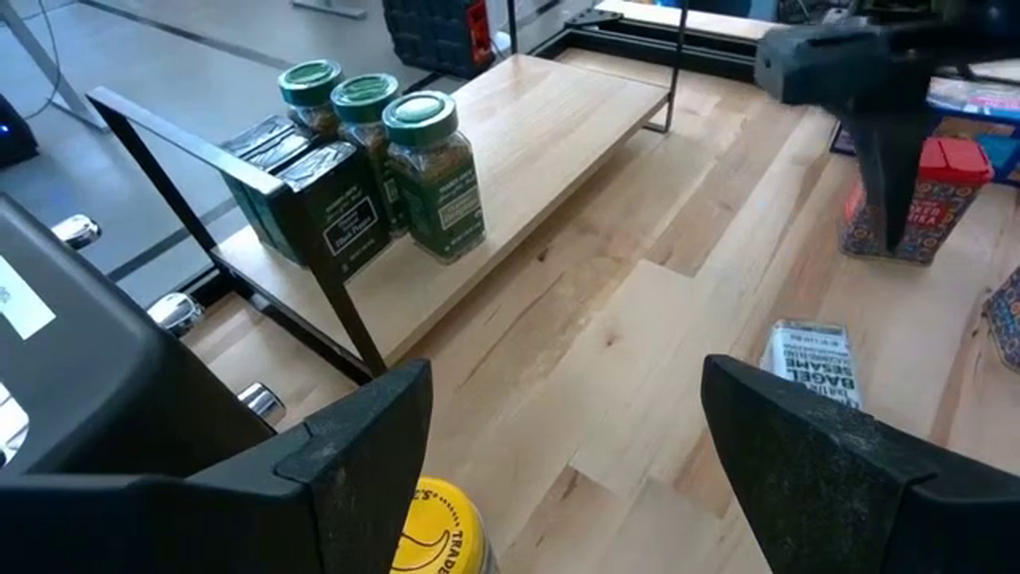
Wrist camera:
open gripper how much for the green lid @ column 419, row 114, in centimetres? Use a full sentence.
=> The green lid @ column 419, row 114 is approximately 4.3 cm in width.
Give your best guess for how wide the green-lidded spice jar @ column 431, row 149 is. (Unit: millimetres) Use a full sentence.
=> The green-lidded spice jar @ column 431, row 149 is roughly 49 mm across.
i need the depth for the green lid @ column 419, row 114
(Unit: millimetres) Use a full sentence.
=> The camera is separated from the green lid @ column 419, row 114 by 307 mm.
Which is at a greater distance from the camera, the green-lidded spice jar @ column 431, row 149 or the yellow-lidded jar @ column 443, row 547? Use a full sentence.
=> Between the green-lidded spice jar @ column 431, row 149 and the yellow-lidded jar @ column 443, row 547, the object deeper in the scene is the green-lidded spice jar.
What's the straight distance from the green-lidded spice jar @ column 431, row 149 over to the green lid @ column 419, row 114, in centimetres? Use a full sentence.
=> In the real scene, the green-lidded spice jar @ column 431, row 149 and the green lid @ column 419, row 114 are separated by 2.1 cm, point to point.
